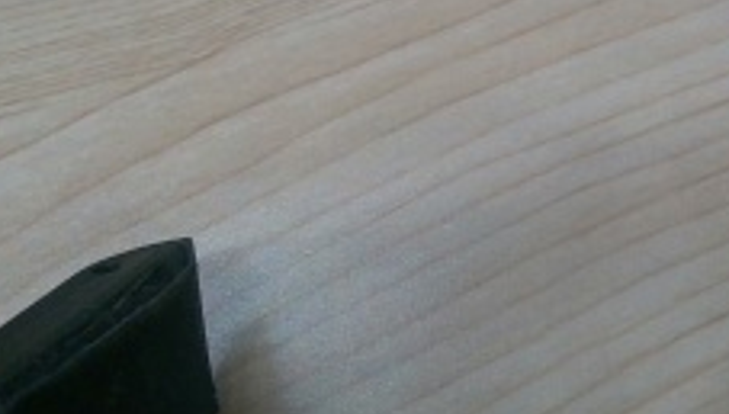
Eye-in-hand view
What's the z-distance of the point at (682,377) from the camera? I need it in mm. 90mm.
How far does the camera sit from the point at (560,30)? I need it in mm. 120mm.
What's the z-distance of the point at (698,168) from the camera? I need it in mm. 104mm.
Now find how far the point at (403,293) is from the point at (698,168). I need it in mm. 51mm.
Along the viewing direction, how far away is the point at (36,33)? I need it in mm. 133mm.
